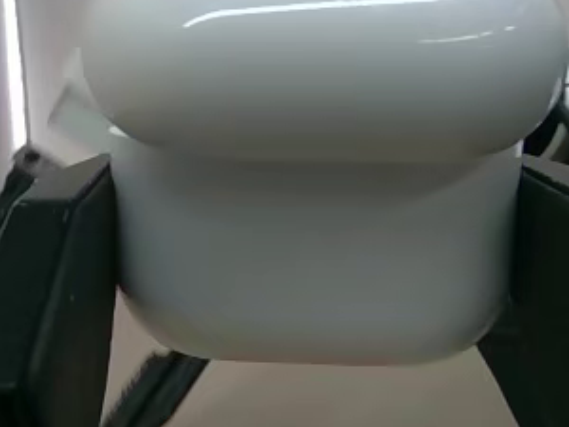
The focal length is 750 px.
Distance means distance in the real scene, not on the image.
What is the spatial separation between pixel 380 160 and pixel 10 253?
0.039 metres

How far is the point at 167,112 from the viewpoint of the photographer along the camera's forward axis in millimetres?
76

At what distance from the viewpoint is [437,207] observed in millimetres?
89

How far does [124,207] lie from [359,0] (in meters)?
0.039

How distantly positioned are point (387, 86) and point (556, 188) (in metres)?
0.027

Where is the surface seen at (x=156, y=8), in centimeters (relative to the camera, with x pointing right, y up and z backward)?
(-1.3, 2.1, -7.5)

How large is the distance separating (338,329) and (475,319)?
0.017 metres

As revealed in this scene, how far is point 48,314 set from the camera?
65mm

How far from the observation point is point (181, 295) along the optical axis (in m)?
0.094

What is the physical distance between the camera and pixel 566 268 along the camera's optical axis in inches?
3.25

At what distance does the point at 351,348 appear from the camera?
0.313 ft

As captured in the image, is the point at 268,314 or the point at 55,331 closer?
the point at 55,331

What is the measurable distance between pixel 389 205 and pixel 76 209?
0.036 metres

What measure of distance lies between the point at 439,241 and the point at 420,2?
2.9 centimetres

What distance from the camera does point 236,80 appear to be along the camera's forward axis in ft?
0.243

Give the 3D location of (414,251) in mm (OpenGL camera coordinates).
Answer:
(15, -4, -91)

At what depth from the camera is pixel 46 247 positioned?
0.242ft

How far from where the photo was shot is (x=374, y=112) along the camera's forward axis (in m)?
0.075

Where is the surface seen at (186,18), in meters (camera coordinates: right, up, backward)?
(-0.010, 0.020, -0.074)
